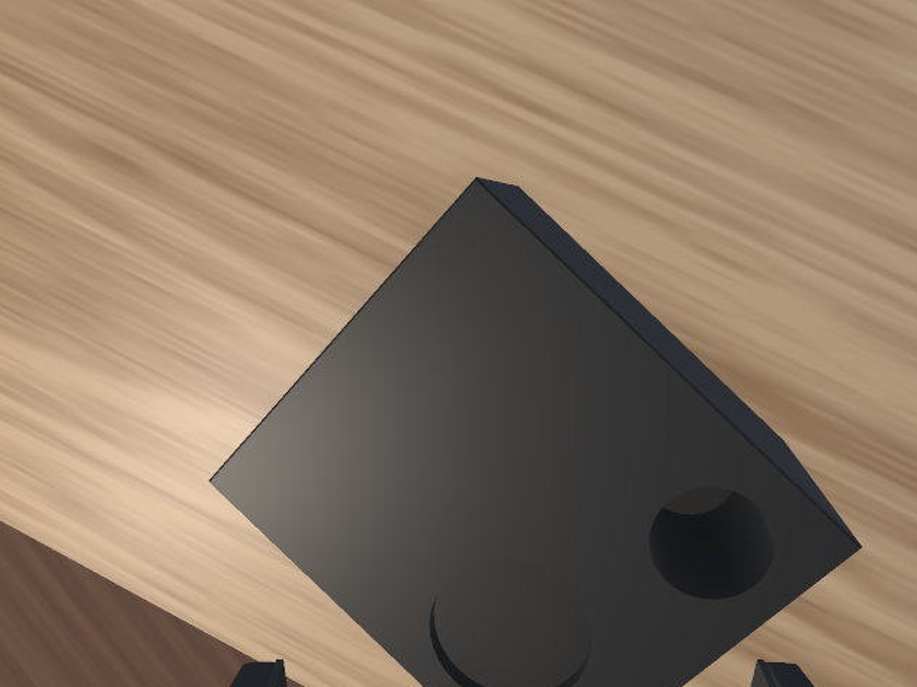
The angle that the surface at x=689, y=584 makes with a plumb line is 0°.
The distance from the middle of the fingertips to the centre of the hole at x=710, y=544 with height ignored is 4 cm.
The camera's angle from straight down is 16°.
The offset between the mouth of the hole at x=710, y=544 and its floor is 4 cm.
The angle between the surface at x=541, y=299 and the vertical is 90°.
